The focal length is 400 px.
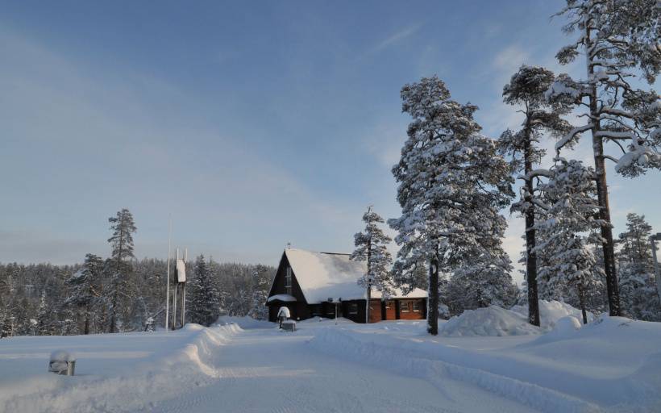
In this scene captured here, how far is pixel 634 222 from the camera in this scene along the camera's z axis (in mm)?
39531

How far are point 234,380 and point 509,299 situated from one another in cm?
4080

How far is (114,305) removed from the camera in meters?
41.4

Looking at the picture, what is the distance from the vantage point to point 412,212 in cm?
2017

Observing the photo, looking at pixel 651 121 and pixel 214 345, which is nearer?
pixel 651 121

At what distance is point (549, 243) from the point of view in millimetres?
20375

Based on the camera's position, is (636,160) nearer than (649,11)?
No

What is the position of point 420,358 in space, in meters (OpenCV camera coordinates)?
(2.28, 3.86, 10.05)

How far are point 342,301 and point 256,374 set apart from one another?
3170 centimetres

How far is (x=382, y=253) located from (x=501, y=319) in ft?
56.3

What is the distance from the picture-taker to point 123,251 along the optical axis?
43406 mm

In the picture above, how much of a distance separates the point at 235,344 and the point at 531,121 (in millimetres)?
19099

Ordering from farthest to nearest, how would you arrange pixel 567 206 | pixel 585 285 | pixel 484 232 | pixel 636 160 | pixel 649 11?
pixel 585 285 → pixel 484 232 → pixel 567 206 → pixel 636 160 → pixel 649 11

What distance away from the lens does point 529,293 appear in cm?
1978

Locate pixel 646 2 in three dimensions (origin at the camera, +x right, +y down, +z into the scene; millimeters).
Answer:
(7431, -4781, 9289)

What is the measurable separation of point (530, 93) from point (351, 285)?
2775 cm

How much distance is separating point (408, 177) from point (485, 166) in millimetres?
3770

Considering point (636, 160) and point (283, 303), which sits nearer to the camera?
point (636, 160)

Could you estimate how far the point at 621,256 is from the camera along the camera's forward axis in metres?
41.0

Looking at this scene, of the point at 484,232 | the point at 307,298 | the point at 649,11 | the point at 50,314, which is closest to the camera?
the point at 649,11

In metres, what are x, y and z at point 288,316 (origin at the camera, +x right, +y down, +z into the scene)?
(-3.79, 10.05, 36.12)

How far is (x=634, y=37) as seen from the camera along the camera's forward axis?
35.0ft

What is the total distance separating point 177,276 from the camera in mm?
36062
